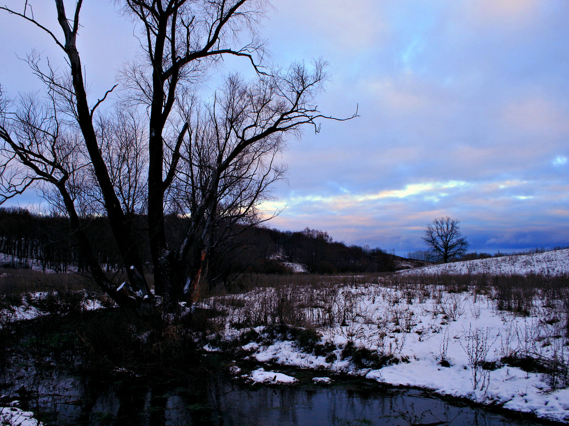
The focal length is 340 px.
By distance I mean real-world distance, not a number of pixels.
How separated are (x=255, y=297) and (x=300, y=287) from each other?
14.0ft

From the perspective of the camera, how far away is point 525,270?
2827 cm

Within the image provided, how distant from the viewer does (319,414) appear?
18.9 feet

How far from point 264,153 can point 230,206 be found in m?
2.59

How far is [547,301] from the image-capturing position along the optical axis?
407 inches

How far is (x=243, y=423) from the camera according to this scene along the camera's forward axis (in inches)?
213

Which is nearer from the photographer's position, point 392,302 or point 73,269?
point 392,302

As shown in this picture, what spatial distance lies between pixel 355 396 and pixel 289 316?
413cm

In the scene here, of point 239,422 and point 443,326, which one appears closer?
point 239,422

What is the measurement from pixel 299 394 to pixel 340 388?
89cm

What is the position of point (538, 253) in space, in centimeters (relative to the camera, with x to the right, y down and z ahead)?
(2667, 425, 3590)

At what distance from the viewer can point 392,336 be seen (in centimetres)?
889

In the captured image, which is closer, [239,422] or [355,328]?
[239,422]

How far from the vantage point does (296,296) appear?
45.0 ft

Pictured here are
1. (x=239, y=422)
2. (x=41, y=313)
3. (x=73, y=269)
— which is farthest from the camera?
(x=73, y=269)

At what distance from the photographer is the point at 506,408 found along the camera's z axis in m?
5.70

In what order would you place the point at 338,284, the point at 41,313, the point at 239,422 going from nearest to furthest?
the point at 239,422 → the point at 41,313 → the point at 338,284

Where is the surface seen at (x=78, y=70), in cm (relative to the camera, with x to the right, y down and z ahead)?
(-611, -425, 1013)

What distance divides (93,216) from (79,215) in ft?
2.67

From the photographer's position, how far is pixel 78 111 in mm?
10214

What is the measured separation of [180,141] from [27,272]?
2869cm

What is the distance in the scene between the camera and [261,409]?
19.7ft

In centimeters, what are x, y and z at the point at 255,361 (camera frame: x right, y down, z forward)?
(-74, 383, 875)
